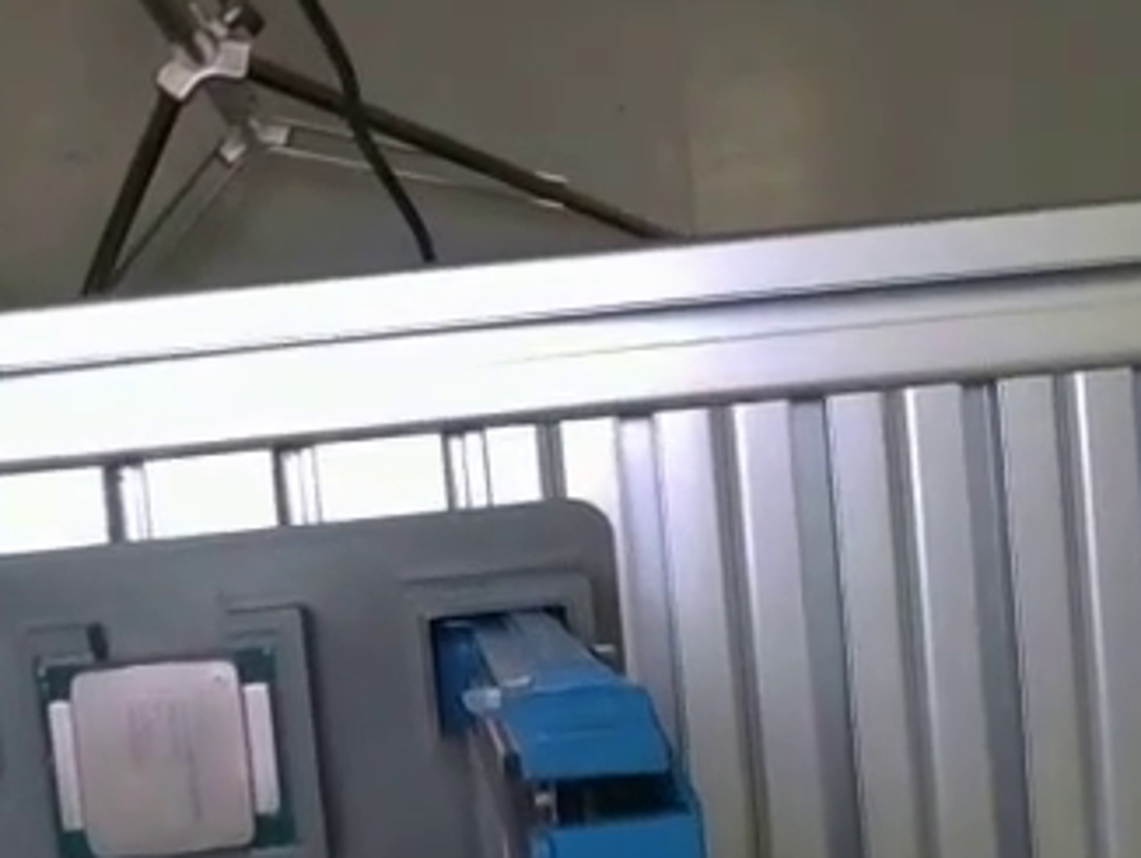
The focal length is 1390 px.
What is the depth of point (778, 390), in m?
0.323
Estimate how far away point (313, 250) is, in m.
1.073
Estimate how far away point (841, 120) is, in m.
1.106
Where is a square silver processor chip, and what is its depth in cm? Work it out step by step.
Position in the image: (159, 733)
Endpoints: (147, 663), (162, 855)
Size in the image = sqrt((162 - 147)**2 + (855 - 663)**2) = 193 px
Real size ~ 4.2 cm
Distance from the camera = focal length * real size / size in the image = 1390 * 4.2 / 193 = 30.2 cm
